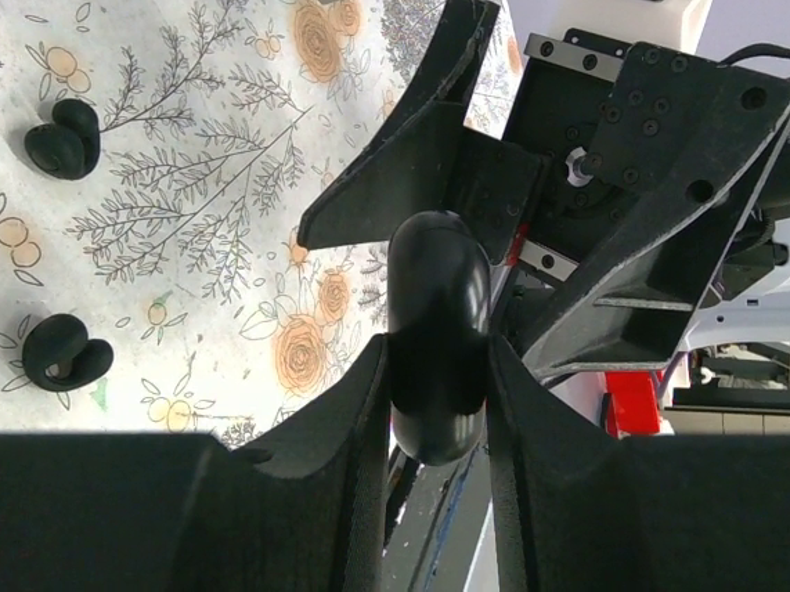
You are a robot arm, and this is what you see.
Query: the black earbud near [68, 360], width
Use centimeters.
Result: 2.4 cm
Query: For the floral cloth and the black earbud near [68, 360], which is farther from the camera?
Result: the floral cloth
